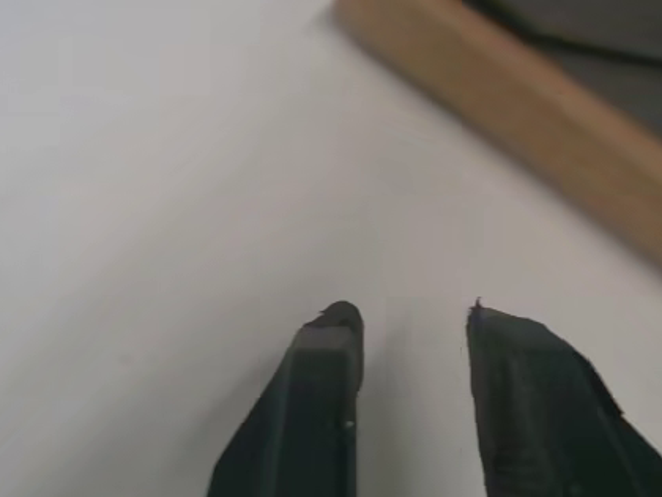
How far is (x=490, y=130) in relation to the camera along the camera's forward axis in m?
0.156

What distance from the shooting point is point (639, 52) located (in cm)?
15.0

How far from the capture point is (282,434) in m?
0.065

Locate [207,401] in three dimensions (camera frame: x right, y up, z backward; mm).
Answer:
(-23, -29, -118)

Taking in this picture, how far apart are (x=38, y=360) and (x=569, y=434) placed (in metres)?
0.096

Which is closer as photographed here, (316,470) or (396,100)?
(316,470)

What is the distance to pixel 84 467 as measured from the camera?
10.9cm

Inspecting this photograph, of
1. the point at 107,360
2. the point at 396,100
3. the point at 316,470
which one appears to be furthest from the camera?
the point at 396,100

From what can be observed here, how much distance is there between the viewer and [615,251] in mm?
150

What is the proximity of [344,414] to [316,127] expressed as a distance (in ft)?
0.326

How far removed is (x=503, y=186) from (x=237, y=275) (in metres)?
0.070

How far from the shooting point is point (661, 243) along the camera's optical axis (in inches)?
5.65

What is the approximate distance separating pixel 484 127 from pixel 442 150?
0.50 inches

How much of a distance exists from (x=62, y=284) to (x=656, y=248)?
13.3 cm

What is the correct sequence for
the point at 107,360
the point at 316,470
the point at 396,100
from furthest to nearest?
the point at 396,100
the point at 107,360
the point at 316,470

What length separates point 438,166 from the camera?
0.154 metres

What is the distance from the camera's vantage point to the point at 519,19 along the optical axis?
14.9cm

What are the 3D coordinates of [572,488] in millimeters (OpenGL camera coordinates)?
(24, -23, -58)

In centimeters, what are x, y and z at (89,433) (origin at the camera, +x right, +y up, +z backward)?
(-4.4, -3.3, -11.3)

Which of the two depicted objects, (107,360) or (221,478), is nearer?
(221,478)

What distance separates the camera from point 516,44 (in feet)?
0.478
